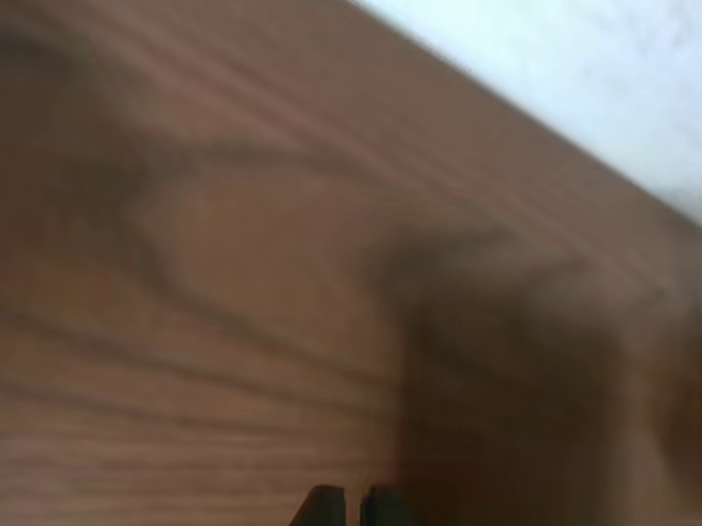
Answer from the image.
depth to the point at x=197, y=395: 19 cm
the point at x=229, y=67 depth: 21 cm
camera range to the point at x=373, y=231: 25 cm
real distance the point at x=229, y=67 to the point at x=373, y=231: 8 cm
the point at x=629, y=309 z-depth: 41 cm
